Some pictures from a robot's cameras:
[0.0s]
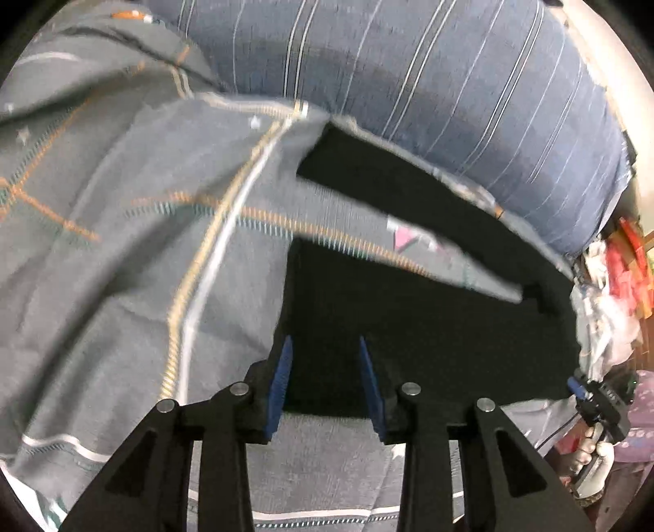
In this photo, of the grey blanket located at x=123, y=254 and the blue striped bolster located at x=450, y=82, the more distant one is the blue striped bolster.
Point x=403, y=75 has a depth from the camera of twenty-four centimetres.
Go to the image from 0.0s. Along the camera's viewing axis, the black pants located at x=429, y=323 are eighteen centimetres out.
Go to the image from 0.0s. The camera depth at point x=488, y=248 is twenty-six centimetres.
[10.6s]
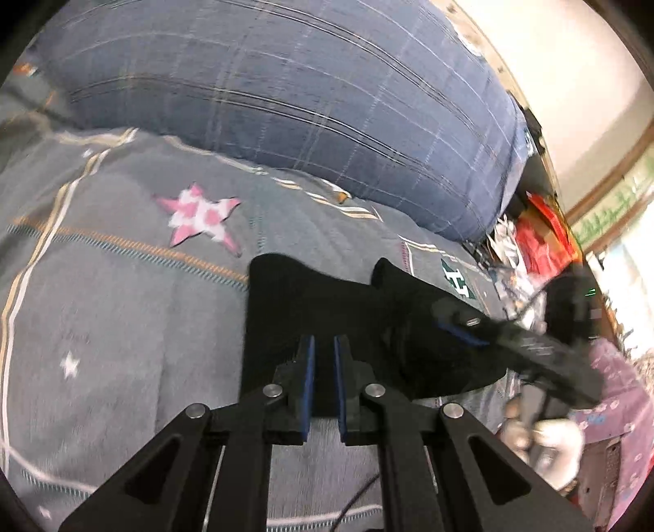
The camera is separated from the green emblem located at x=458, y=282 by forty-five centimetres.
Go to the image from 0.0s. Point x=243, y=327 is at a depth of fifteen centimetres.
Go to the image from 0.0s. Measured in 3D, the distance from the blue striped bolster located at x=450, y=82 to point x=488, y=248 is twenty-four centimetres.
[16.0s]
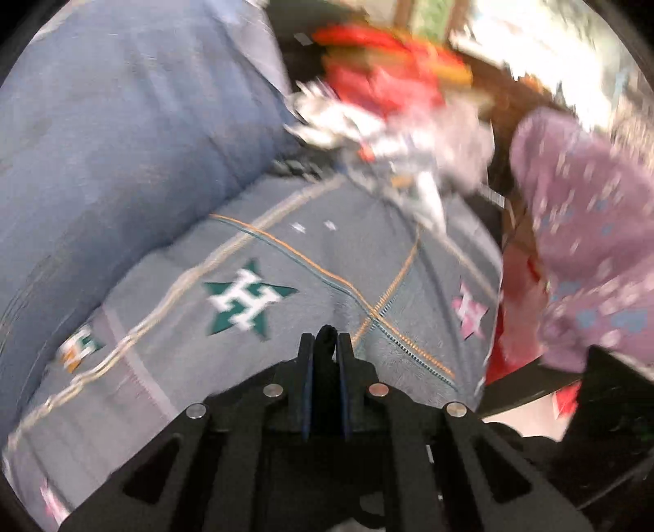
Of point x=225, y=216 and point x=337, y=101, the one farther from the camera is point x=337, y=101.
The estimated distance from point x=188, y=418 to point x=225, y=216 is thirty-six centimetres.
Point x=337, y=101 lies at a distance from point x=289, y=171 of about twenty centimetres.
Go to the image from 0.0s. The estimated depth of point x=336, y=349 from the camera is sixteen centimetres.
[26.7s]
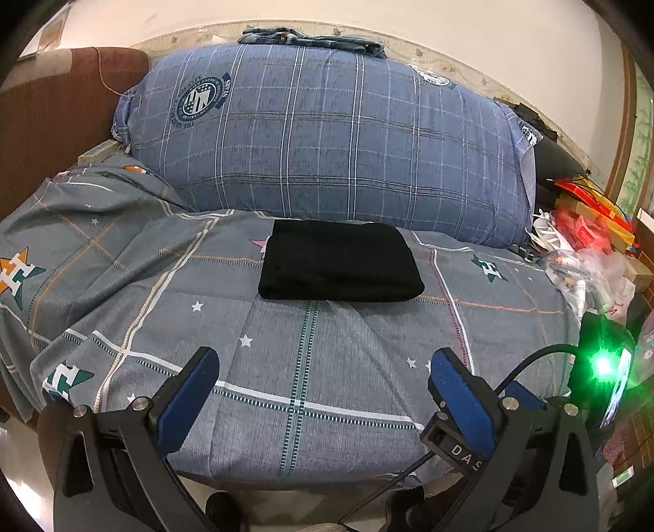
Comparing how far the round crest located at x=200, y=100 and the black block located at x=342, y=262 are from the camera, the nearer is the black block.
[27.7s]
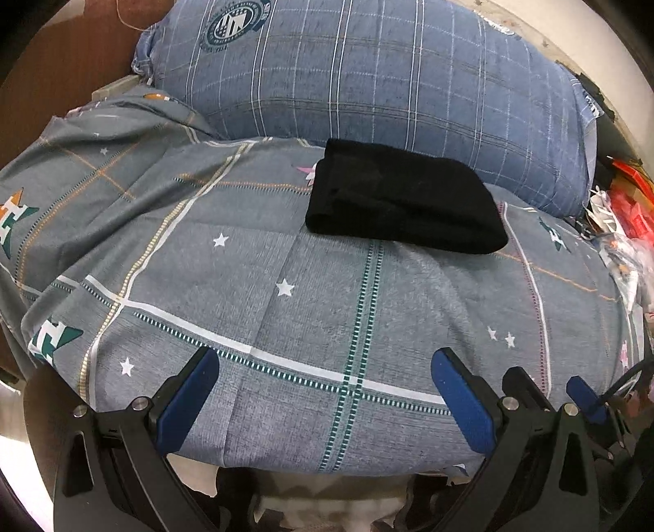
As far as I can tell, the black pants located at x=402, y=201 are twenty-two centimetres from the camera.
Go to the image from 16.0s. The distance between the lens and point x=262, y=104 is thirty-nine centimetres.
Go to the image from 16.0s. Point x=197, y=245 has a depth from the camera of thirty-two centimetres.
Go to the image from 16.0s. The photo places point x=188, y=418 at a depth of six centimetres.
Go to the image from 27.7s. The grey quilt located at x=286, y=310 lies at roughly twenty centimetres from the camera.
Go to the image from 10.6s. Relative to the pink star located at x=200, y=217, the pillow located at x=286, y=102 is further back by eight centimetres.
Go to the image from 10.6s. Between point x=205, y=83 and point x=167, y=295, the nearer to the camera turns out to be point x=167, y=295.
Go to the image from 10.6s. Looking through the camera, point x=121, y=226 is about seventeen centimetres away.
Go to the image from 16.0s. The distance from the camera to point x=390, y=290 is thirty-one centimetres.
